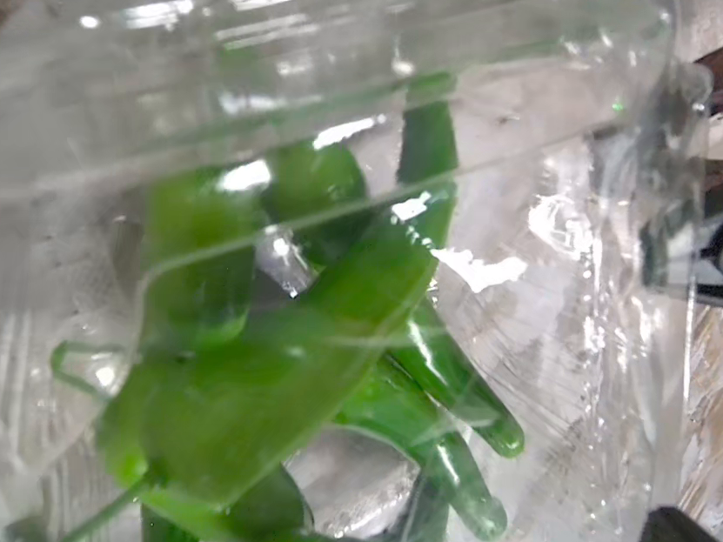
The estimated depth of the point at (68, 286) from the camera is five inches.
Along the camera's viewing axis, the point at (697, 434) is eleven inches out.
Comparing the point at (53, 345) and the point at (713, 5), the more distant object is the point at (713, 5).
